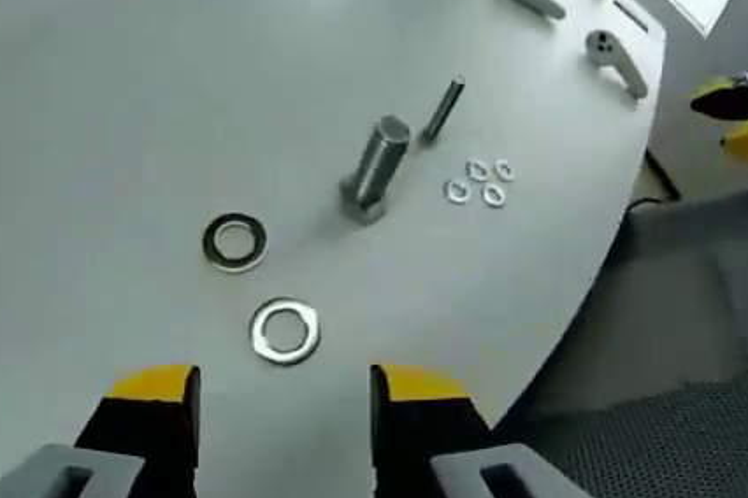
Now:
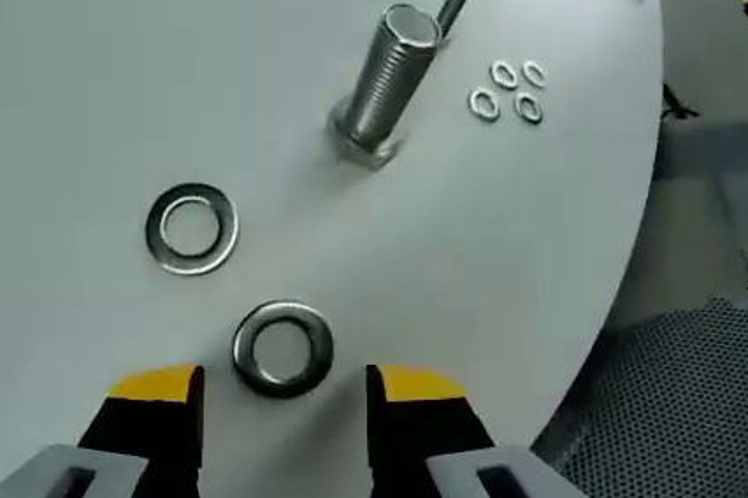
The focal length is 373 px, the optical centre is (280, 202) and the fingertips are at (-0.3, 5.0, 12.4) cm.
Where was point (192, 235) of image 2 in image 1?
[235, 247]
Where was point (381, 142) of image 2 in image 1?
[372, 206]
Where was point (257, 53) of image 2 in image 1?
[293, 133]
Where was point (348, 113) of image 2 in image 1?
[351, 183]
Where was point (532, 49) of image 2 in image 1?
[510, 150]
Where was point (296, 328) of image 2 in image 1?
[297, 318]
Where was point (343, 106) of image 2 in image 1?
[349, 178]
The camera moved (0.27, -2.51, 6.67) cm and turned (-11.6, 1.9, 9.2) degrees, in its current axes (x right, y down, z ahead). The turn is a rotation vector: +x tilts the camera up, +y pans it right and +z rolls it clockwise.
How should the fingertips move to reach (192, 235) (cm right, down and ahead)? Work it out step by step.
In image 1: (235, 247)
Lens distortion: small
Without the rotation = (235, 247) rotated by (11.6, -1.9, -9.2) degrees = (224, 179)
Shift in y = 179 − 235 = -56 px
Pixels from centre = 179 − 202 = -23 px
Depth = (focal length × move down − pixels from centre × move ahead) ÷ shift = (373 × (-2.51) − (-23) × 6.67) ÷ (-56) = (-936.23 − (-153.41)) ÷ (-56) = -782.82 ÷ (-56) = 14.0 cm
Right of the camera = (x − centre x) × depth ÷ focal length = (192 − 280) × 14.0 ÷ 373 = -3.3 cm
Down from the camera = (y − centre y) × depth ÷ focal length = (235 − 202) × 14.0 ÷ 373 = 1.2 cm
From the fingertips = (right, down, depth) − fingertips = (-3.3, 1.2, 14.0) − (-0.3, 5.0, 12.4) = (-3.0, -3.8, 1.6) cm
Between the fingers? no
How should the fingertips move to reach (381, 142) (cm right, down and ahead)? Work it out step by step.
In image 1: (372, 206)
Lens distortion: small
Without the rotation = (372, 206) rotated by (11.6, -1.9, -9.2) degrees = (354, 116)
Shift in x = 354 − 381 = -27 px
Pixels from centre = 354 − 280 = 74 px
Depth = (focal length × move right − pixels from centre × move ahead) ÷ shift = (373 × 0.27 − 74 × 6.67) ÷ (-27) = (100.71 − 493.58) ÷ (-27) = -392.87 ÷ (-27) = 14.6 cm
Right of the camera ≈ 4.1 cm
Down from the camera ≈ -2.4 cm
From the fingertips = (right, down, depth) − fingertips = (4.1, -2.4, 14.6) − (-0.3, 5.0, 12.4) = (4.4, -7.4, 2.2) cm
Between the fingers? no
